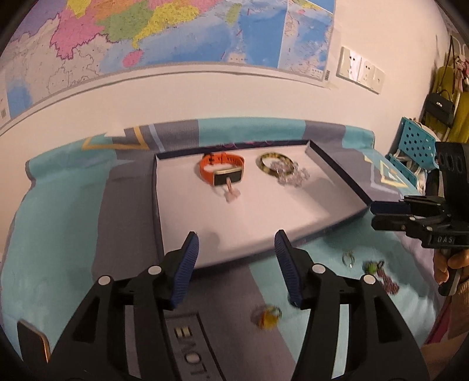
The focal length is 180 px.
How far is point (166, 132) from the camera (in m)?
0.303
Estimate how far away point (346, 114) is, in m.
0.432
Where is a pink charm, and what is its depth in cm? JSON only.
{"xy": [233, 193], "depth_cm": 24.0}
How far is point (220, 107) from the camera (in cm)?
32.8
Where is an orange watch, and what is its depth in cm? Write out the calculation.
Location: (217, 178)
Edges: (200, 171), (243, 166)
Size in the image = sqrt((243 - 200)^2 + (171 - 166)^2) = 43 px
Physical size ≈ 6.1 cm
Depth = focal length * physical size / size in the image = 180 * 6.1 / 43 = 25.5 cm
